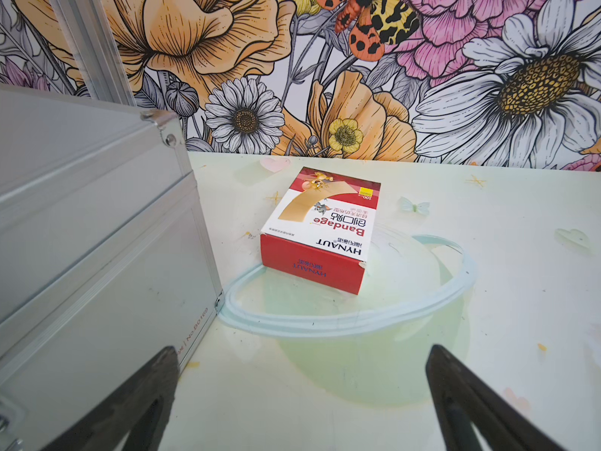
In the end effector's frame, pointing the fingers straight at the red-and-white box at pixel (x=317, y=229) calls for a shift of 1.1 cm right and 3.1 cm down.
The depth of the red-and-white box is 24.5 cm.
